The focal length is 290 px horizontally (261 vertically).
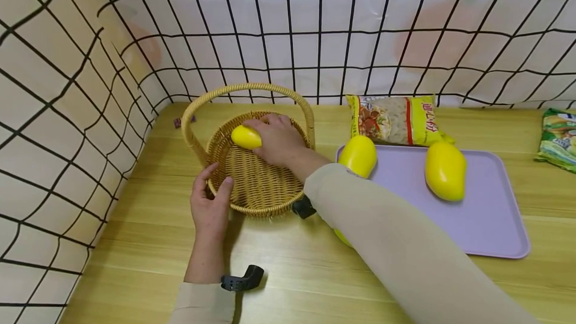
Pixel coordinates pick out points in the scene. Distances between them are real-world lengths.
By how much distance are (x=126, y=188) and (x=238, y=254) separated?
0.283 metres

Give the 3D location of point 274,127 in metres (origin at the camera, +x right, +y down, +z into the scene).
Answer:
(-0.025, -0.069, 0.515)

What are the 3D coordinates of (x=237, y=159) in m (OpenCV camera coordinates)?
(-0.106, -0.005, 0.602)

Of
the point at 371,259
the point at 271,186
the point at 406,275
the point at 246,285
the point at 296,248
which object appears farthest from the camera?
the point at 271,186

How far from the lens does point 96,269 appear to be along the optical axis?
0.488 metres

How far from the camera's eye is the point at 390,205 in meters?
0.321

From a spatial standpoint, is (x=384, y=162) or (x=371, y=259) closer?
(x=371, y=259)

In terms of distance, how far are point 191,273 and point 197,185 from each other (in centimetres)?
15.1

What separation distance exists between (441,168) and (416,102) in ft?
0.565

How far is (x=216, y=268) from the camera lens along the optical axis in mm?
440

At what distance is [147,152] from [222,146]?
18.7 centimetres

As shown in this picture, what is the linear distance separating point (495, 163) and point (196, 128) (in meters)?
0.611

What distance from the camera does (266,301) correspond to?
0.464 m

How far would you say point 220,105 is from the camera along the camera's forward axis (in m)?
0.694

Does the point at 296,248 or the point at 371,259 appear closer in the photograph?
the point at 371,259

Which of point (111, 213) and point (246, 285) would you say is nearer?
point (246, 285)

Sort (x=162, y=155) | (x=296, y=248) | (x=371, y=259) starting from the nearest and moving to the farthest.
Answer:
1. (x=371, y=259)
2. (x=296, y=248)
3. (x=162, y=155)

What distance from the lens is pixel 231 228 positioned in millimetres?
525

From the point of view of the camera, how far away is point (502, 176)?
21.04 inches

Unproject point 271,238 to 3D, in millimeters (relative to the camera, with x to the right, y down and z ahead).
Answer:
(-29, 149, 516)

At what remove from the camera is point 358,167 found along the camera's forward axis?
0.532m

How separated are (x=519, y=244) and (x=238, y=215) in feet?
1.504

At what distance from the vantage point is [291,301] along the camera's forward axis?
18.20 inches
